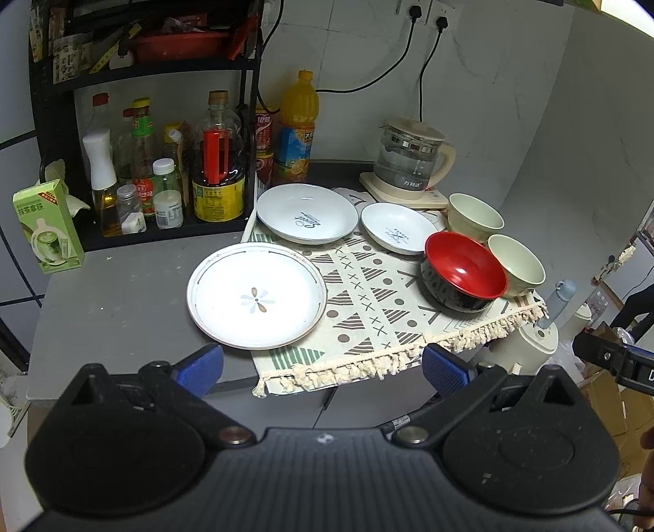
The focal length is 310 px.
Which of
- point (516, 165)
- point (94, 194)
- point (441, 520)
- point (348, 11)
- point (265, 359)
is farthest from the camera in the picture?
point (516, 165)

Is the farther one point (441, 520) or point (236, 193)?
point (236, 193)

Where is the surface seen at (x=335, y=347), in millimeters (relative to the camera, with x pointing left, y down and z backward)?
(-16, 104, -406)

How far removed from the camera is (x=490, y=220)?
0.676 meters

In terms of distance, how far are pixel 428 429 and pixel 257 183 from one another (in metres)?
0.586

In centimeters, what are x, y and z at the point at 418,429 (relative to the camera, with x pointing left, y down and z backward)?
(-2.2, 3.7, -6.2)

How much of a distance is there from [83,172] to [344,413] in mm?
793

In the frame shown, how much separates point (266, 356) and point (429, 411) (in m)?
0.330

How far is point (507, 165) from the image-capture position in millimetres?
1028

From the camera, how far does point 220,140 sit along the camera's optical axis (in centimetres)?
44.2

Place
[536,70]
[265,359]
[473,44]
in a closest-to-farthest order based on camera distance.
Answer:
[265,359] → [473,44] → [536,70]

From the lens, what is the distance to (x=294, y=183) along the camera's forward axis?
2.187 feet

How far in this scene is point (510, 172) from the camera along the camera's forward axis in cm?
106.2

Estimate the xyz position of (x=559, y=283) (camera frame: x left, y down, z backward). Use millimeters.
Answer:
(-780, 44, -791)

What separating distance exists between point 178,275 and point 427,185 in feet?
2.094

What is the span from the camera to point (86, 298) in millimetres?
379

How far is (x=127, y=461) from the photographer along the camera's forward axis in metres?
0.042

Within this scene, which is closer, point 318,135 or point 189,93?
point 189,93

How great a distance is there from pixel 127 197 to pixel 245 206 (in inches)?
8.70

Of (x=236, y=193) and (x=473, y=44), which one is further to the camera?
(x=473, y=44)

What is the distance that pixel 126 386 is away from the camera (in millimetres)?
78

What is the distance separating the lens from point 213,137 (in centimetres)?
42.4

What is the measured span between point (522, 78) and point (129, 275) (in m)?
1.251
